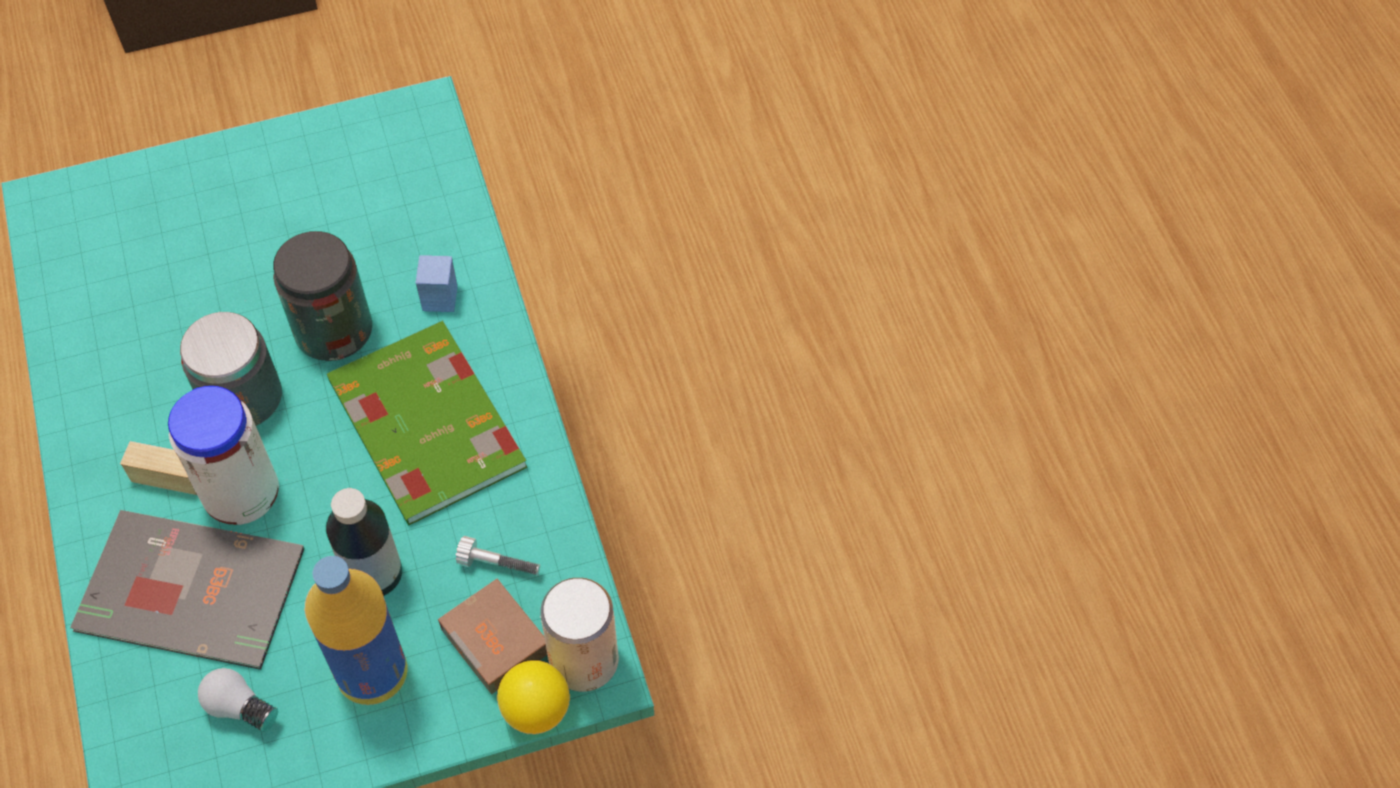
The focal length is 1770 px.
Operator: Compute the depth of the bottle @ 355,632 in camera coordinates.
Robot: 1.55 metres.
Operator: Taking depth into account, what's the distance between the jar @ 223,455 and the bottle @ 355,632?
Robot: 0.24 metres.
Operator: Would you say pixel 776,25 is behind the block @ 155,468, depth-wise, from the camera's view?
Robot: Yep.
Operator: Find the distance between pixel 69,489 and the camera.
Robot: 1.80 metres.
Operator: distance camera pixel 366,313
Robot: 1.86 metres.
